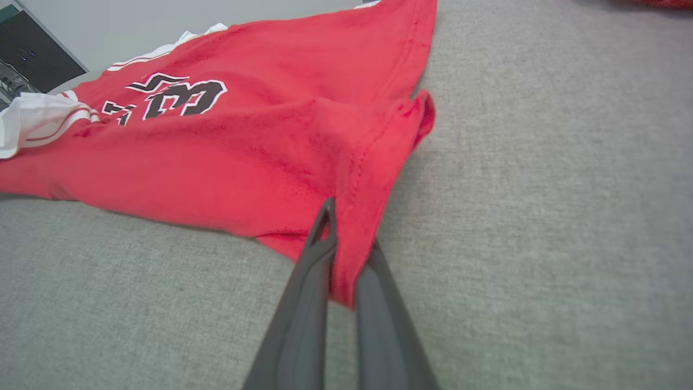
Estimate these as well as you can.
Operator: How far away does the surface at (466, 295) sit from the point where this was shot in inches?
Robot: 3.6
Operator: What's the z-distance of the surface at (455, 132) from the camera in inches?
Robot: 5.2
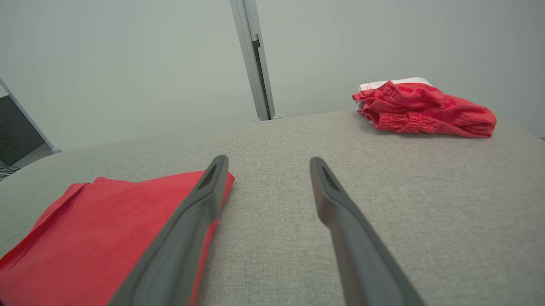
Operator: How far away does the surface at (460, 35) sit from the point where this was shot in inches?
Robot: 21.4
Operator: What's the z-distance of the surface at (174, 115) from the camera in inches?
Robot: 30.6
